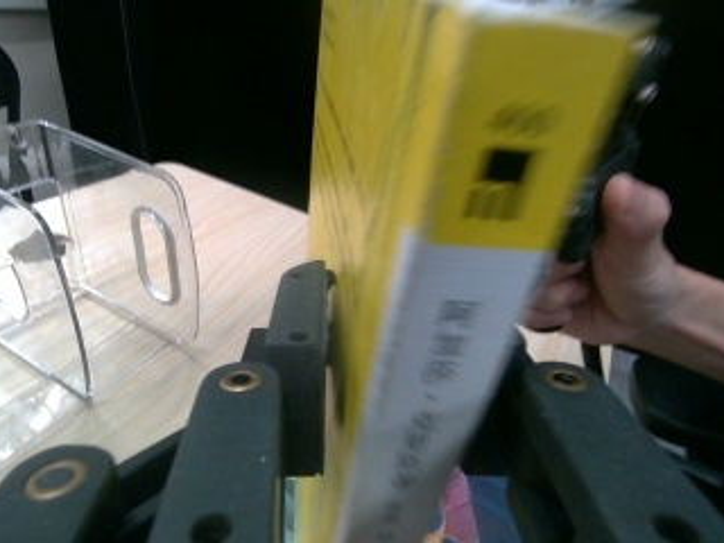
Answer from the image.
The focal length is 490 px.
For my depth test, please say which of point (367, 521) and point (516, 268) is the farther object. Use a full sentence.
Answer:
Checking point (367, 521) against point (516, 268), the farther from the camera turns out to be point (367, 521).
For my depth test, please say which of point (96, 381) and point (503, 392) is the farther object. Use a full sentence.
Answer:
Checking point (96, 381) against point (503, 392), the farther from the camera turns out to be point (96, 381).
For my depth test, please say which of point (182, 406) and point (145, 145) is the farther object. Use a full sentence.
Answer:
Checking point (182, 406) against point (145, 145), the farther from the camera turns out to be point (145, 145).
Depth reading at point (412, 388)? Use a full sentence.
Answer:
The photo places point (412, 388) at a depth of 6.5 cm.
What's the 3D distance point (503, 392) to point (412, 388)? Use a full sentence.
Answer:
distance from point (503, 392) to point (412, 388) is roughly 2.0 cm
